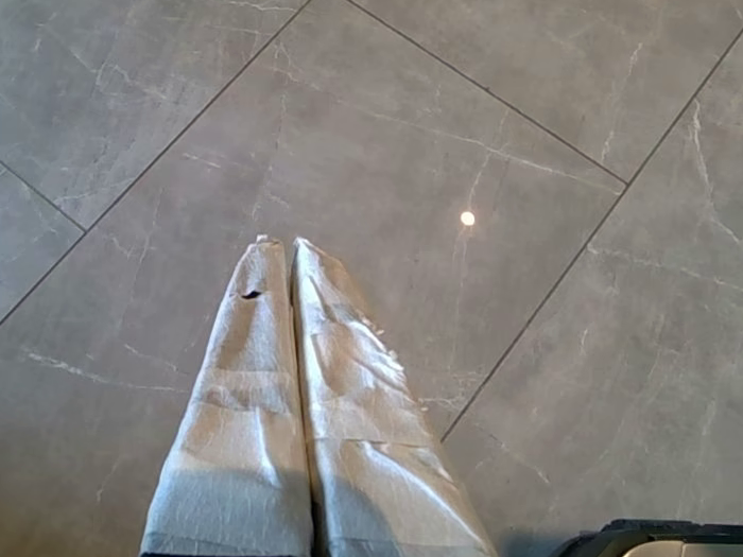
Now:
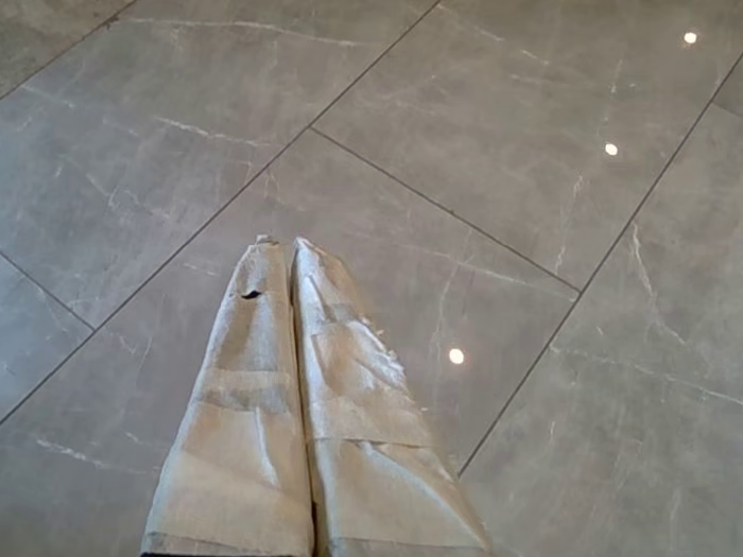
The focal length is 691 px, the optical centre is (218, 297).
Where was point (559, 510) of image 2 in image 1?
[585, 426]
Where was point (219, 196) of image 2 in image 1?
[221, 72]
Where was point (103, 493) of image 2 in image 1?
[101, 410]
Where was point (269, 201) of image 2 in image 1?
[278, 77]
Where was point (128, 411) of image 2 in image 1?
[125, 321]
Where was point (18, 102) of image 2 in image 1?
out of view
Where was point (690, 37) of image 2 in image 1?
out of view
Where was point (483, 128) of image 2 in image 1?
out of view
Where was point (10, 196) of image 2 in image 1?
out of view
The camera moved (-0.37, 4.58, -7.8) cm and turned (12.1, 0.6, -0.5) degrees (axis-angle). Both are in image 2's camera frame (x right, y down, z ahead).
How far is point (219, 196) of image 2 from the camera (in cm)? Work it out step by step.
Match in image 1: (221, 72)
Lens distortion: small
Without the rotation = (221, 72) rotated by (-12.1, -0.6, 0.5) degrees = (215, 225)
Shift in y = 225 − 196 = 29 px
Pixels from centre = 225 − 297 = -72 px
Depth = (focal length × move down − pixels from centre × move ahead) ÷ shift = (691 × 4.58 − (-72) × (-7.8)) ÷ 29 = (3164.78 − 561.6) ÷ 29 = 2603.18 ÷ 29 = 89.8 cm
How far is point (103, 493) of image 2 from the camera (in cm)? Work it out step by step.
Match in image 1: (101, 410)
Lens distortion: small
Without the rotation = (101, 410) rotated by (-12.1, -0.6, 0.5) degrees = (85, 567)
Shift in y = 567 − 493 = 74 px
Pixels from centre = 567 − 297 = 270 px
Depth = (focal length × move down − pixels from centre × move ahead) ÷ shift = (691 × 4.58 − 270 × (-7.8)) ÷ 74 = (3164.78 − (-2106)) ÷ 74 = 5270.78 ÷ 74 = 71.2 cm
